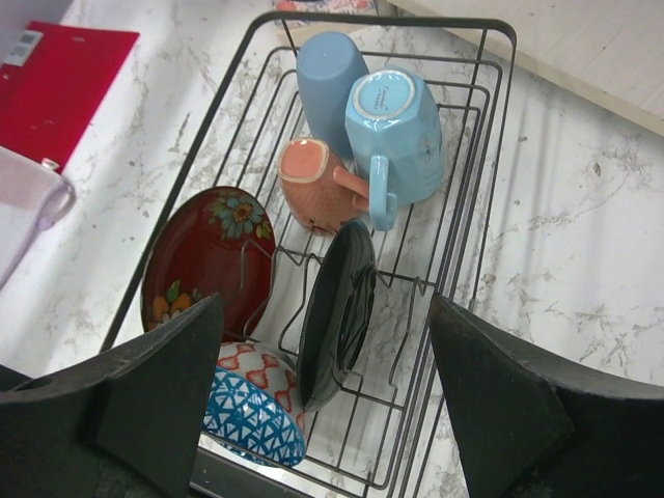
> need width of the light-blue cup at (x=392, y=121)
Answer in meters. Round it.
Somewhere near 0.07 m.
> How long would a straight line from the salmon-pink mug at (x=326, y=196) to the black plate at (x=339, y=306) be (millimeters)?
Somewhere around 112 mm.
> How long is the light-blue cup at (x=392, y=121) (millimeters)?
Probably 122 mm.
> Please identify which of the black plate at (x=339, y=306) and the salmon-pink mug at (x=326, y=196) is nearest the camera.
Should be the black plate.
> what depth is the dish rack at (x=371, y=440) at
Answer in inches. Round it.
Approximately 14 in.
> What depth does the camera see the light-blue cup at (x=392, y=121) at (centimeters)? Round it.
The camera is 30 cm from the light-blue cup at (x=392, y=121).
